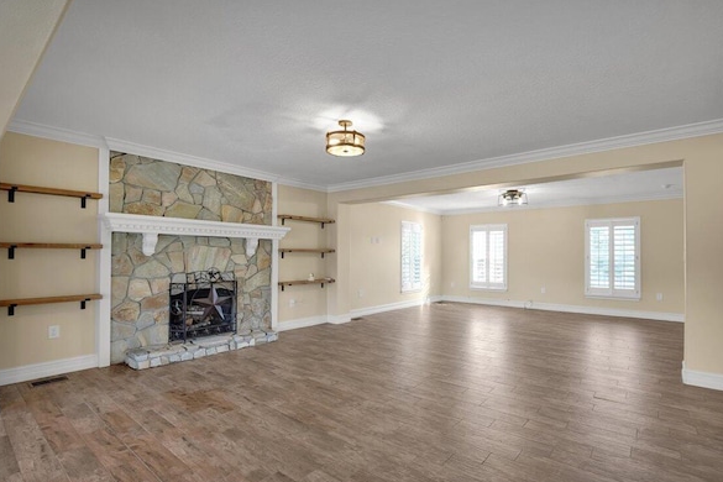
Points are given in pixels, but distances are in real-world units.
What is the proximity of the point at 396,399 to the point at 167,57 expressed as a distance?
315 cm

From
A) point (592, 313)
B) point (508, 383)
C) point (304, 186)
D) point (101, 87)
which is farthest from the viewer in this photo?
point (592, 313)

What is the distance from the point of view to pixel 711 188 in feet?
11.5

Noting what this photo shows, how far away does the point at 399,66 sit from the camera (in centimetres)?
254

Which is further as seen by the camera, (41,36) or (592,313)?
(592,313)

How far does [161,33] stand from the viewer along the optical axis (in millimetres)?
2229

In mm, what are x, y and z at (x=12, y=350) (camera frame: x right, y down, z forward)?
(-3429, 1082, 3736)

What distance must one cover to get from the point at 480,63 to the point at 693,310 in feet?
10.8

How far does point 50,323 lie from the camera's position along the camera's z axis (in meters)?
3.96

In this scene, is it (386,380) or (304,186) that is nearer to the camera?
(386,380)

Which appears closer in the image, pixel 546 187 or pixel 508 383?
pixel 508 383

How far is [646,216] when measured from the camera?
24.1 feet

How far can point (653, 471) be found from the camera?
214cm

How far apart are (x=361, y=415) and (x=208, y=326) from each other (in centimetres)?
319

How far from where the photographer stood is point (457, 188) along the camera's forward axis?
5299 mm

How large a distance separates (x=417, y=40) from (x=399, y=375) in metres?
3.15

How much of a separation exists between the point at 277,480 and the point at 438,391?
1.81 metres

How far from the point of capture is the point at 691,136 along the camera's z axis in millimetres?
3618

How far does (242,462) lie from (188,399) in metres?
1.29

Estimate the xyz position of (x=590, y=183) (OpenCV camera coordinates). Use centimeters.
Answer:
(395, -99, 632)

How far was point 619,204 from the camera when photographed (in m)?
7.64

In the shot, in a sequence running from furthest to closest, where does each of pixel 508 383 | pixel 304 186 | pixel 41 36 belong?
pixel 304 186 > pixel 508 383 > pixel 41 36

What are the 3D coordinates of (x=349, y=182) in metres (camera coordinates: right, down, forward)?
(-0.21, -1.02, 6.51)
